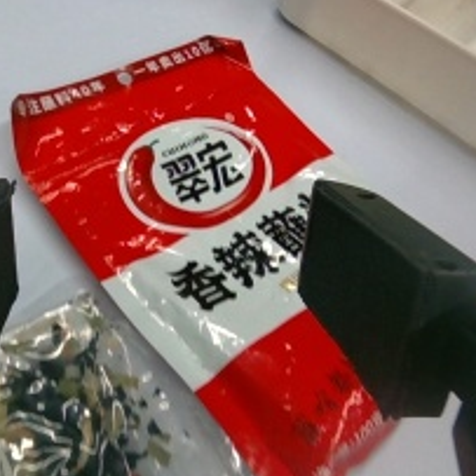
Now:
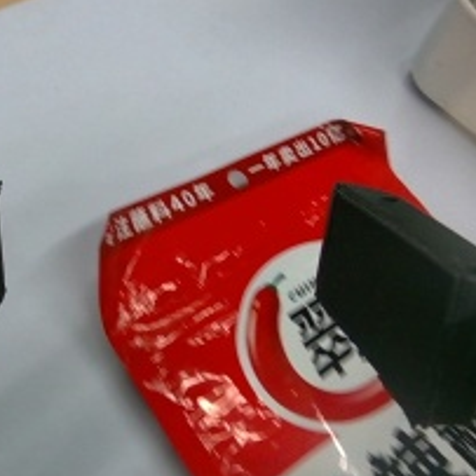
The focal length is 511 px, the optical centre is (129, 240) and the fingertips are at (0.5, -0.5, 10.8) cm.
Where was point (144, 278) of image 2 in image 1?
[50, 140]
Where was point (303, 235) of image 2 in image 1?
[177, 115]
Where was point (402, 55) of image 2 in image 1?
out of view
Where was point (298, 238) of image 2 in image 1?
[173, 116]
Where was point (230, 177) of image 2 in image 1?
[119, 76]
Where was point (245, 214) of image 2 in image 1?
[129, 100]
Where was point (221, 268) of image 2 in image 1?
[109, 135]
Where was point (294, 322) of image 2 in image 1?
[164, 169]
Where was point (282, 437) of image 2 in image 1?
[148, 236]
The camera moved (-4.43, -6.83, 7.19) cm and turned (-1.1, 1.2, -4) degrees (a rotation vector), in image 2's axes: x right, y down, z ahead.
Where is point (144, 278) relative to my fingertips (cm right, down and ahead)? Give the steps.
Same point in image 1: (50, 140)
Lens distortion: small
With the camera's turn undone = (50, 140) rotated by (1.1, -1.2, 4) degrees = (46, 124)
Parallax in y = 124 - 278 = -154 px
Pixels from centre = 124 - 240 = -116 px
Depth = (focal length * move down - pixels from centre * move ahead) / parallax = (511 * (-6.83) - (-116) * 7.19) / (-154) = (-3490.13 - (-834.04)) / (-154) = -2656.09 / (-154) = 17.2 cm
Right of the camera = (x - centre x) * depth / focal length = (144 - 129) * 17.2 / 511 = 0.5 cm
Down from the camera = (y - centre y) * depth / focal length = (278 - 240) * 17.2 / 511 = 1.3 cm
Offset = (right, down, depth) - fingertips = (0.5, 1.3, 17.2) - (0.5, -0.5, 10.8) = (0.0, 1.8, 6.4) cm
If I closed now, would that point be between the fingertips? no
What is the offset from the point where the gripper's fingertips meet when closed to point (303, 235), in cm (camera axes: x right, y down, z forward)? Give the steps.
Same point in image 1: (177, 115)
Lens distortion: small
With the camera's turn undone = (177, 115) rotated by (1.1, -1.2, 4) degrees = (175, 108)
Parallax in x = 175 - 303 = -128 px
Pixels from centre = 175 - 129 = 46 px
Depth = (focal length * move right - pixels from centre * move ahead) / parallax = (511 * (-4.43) - 46 * 7.19) / (-128) = (-2263.73 - 330.74) / (-128) = -2594.47 / (-128) = 20.3 cm
Right of the camera = (x - centre x) * depth / focal length = (303 - 129) * 20.3 / 511 = 6.9 cm
Down from the camera = (y - centre y) * depth / focal length = (235 - 240) * 20.3 / 511 = -0.2 cm
Offset = (right, down, depth) - fingertips = (6.9, -0.2, 20.3) - (0.5, -0.5, 10.8) = (6.4, 0.3, 9.5) cm
If I closed now, would that point be between the fingertips? no
